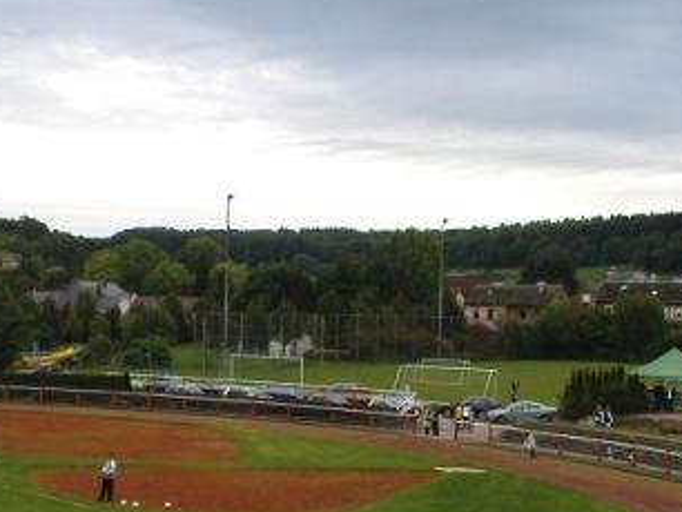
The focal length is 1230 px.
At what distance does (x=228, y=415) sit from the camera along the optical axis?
62.1 m

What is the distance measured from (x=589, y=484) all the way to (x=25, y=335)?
4690 centimetres

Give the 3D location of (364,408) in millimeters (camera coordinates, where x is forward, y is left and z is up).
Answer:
(61152, -1159, -7604)

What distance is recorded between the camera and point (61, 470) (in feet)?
129

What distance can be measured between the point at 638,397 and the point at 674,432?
5.77 meters

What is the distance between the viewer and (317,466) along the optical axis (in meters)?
42.9

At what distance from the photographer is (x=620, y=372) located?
195ft

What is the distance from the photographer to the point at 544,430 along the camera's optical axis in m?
53.5

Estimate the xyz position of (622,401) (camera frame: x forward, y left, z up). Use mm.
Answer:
(58106, -13060, -6827)

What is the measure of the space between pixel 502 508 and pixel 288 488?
7.33m

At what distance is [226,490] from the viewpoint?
117 ft

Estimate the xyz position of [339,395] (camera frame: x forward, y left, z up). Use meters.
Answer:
(65.22, 0.06, -7.40)

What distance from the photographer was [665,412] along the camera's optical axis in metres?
59.9

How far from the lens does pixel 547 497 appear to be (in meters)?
35.4

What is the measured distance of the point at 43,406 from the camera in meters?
65.5

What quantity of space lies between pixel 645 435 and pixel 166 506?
2659 cm

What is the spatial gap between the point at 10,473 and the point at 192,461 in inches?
292
